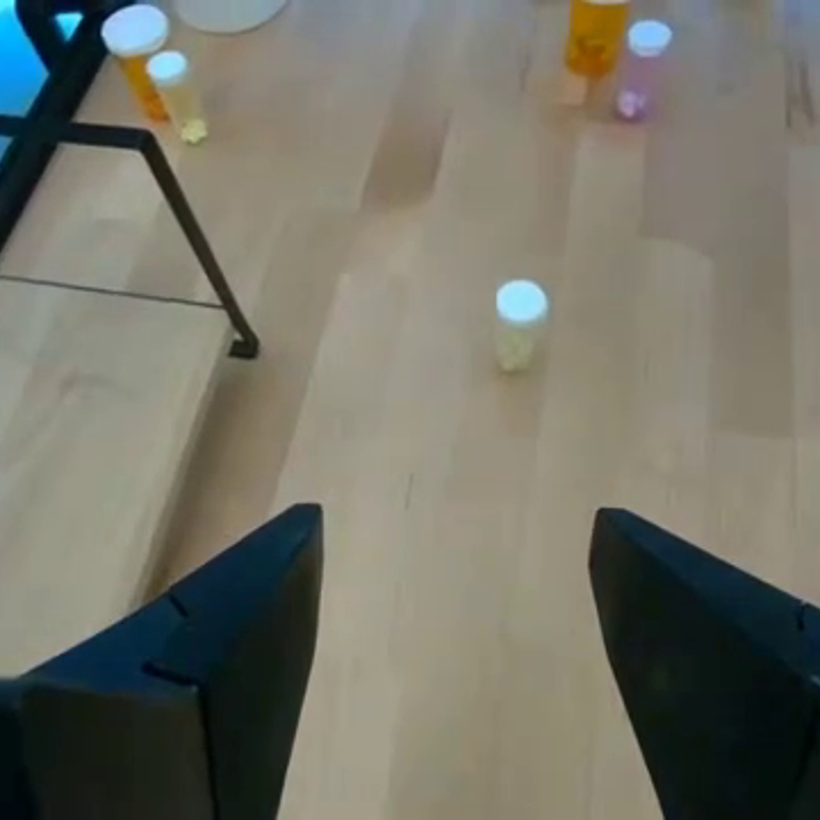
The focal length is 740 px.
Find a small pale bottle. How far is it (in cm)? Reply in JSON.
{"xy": [171, 78], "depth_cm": 49.7}
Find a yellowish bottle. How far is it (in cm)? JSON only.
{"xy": [130, 46], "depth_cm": 50.2}
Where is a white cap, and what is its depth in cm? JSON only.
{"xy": [648, 42], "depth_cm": 47.0}
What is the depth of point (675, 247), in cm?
47.6
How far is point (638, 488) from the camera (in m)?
0.408
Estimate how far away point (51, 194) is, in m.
0.531
